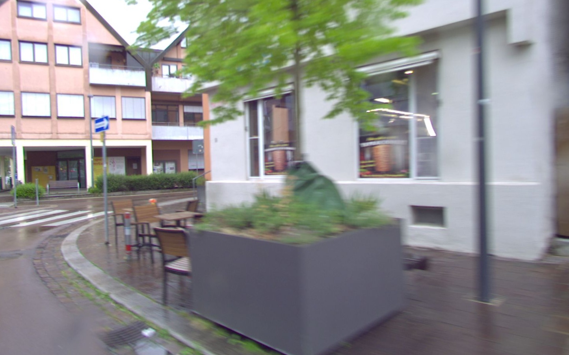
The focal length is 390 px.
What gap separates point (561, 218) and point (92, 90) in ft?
86.9

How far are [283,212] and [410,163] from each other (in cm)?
289

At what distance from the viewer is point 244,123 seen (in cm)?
930

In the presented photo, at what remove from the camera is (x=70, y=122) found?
24.8 metres

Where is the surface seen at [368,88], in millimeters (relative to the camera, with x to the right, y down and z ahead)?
(977, -1015, 4694)

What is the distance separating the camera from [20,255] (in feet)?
76.3

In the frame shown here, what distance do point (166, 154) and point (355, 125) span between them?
83.6 ft

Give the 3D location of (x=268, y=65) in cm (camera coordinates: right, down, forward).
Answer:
(-12, -81, 289)

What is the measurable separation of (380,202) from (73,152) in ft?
112

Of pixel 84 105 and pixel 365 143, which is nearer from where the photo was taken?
pixel 365 143

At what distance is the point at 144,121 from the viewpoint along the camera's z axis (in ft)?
89.0

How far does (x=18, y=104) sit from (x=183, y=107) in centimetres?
1161

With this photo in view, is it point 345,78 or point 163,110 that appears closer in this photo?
point 345,78

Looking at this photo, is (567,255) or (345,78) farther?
(567,255)

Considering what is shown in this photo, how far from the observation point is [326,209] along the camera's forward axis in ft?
10.6

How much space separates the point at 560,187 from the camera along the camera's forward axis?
19.6ft

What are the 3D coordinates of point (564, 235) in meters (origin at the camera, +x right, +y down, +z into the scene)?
(3.79, 0.77, 5.68)

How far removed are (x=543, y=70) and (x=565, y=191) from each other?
1694 mm

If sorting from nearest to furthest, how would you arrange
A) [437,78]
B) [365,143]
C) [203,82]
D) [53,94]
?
1. [203,82]
2. [437,78]
3. [365,143]
4. [53,94]

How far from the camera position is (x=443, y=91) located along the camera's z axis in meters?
6.70

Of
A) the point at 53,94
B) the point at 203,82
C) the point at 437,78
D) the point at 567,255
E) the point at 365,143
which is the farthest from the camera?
the point at 53,94

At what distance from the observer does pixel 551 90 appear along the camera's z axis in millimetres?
5788

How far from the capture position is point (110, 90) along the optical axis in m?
26.0
